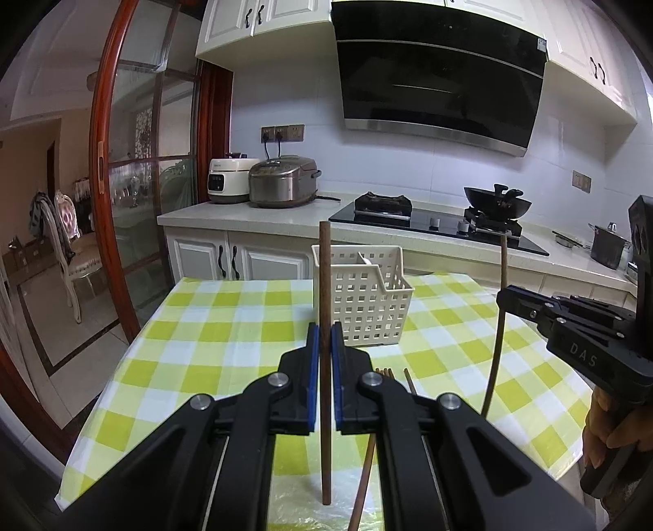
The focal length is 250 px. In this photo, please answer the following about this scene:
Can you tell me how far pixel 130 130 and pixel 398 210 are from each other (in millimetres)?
1251

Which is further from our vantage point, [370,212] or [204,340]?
[370,212]

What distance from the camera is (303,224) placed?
2.476ft

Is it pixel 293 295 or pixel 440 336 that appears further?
pixel 293 295

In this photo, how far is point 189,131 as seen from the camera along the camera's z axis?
1164mm

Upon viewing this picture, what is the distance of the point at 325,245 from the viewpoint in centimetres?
13.0

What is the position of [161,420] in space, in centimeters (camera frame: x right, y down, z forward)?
(-20.9, 19.2, 22.6)

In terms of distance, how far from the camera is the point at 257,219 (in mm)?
831

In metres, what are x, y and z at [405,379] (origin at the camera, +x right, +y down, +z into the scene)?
(0.115, 0.159, 0.327)

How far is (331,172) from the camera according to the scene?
1247mm

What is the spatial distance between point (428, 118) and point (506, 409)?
1103mm

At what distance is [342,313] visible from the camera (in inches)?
14.18

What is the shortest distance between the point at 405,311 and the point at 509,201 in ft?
2.20

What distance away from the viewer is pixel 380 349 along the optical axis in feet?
1.28

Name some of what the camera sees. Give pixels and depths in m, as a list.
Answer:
- white slotted basket (363, 302): 0.356 m
- tablecloth (229, 327): 0.426 m
- brown chopstick (325, 294): 0.133 m

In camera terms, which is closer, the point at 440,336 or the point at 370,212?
the point at 440,336

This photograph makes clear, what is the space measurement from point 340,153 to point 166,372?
1207mm

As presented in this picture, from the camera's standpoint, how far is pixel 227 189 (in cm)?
107.7
